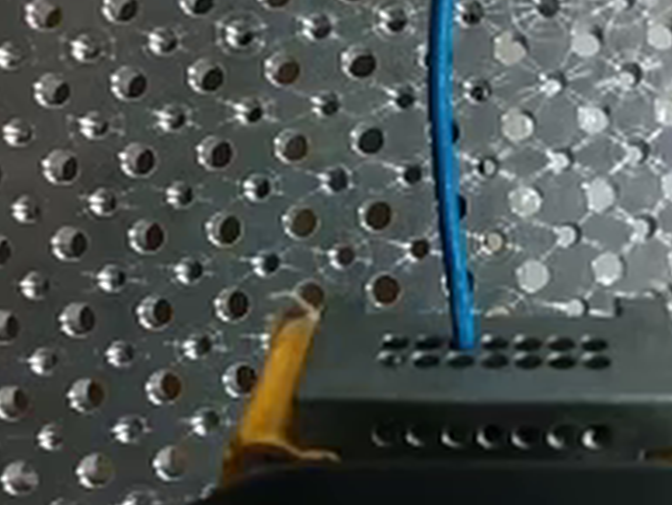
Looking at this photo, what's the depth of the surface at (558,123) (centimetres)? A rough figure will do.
28 cm
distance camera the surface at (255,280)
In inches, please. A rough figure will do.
12 in
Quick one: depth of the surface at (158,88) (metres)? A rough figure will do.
0.30 m
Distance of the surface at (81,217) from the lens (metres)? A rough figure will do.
0.30 m
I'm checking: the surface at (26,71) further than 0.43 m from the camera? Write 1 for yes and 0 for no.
0
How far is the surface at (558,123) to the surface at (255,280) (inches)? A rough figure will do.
4 in
